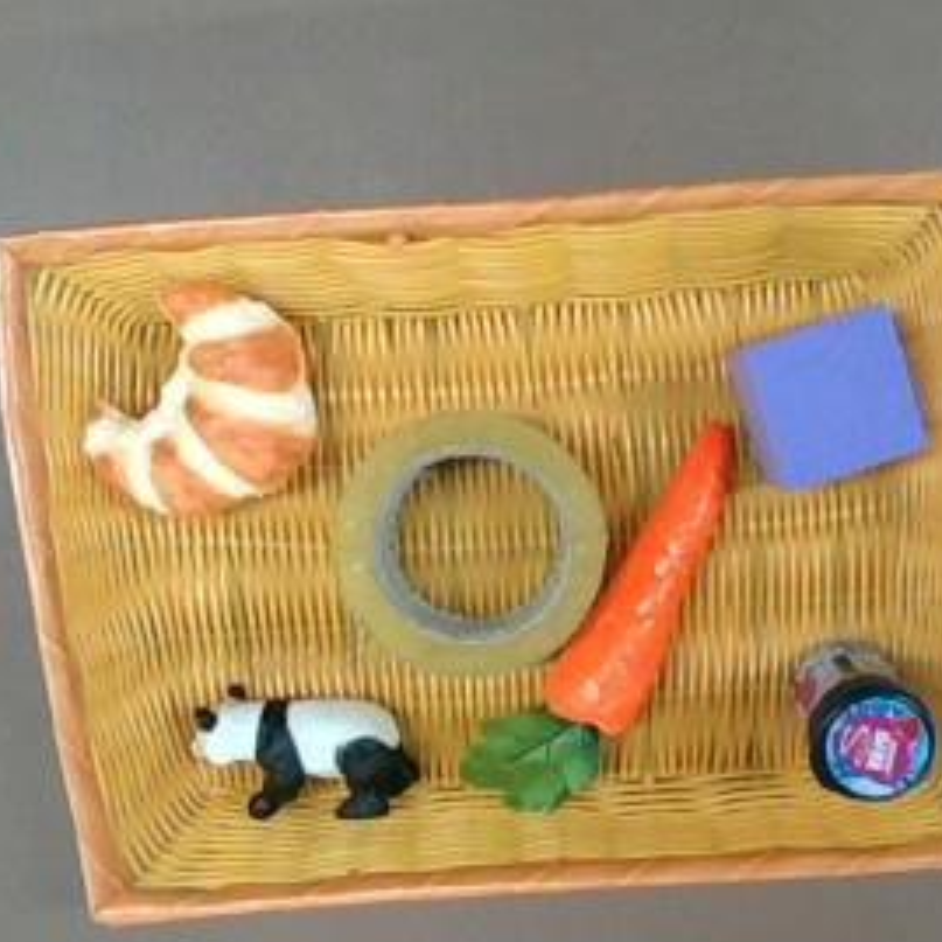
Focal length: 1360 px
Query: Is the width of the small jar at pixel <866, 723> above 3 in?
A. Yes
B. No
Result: B
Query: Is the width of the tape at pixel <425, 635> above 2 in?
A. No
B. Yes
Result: B
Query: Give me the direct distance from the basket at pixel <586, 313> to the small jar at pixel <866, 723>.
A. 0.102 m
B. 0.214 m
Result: B
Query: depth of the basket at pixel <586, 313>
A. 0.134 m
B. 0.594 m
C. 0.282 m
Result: B
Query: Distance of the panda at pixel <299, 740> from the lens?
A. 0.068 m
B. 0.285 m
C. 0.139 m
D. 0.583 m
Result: D
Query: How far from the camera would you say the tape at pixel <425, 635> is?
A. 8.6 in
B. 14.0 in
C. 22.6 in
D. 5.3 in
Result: C
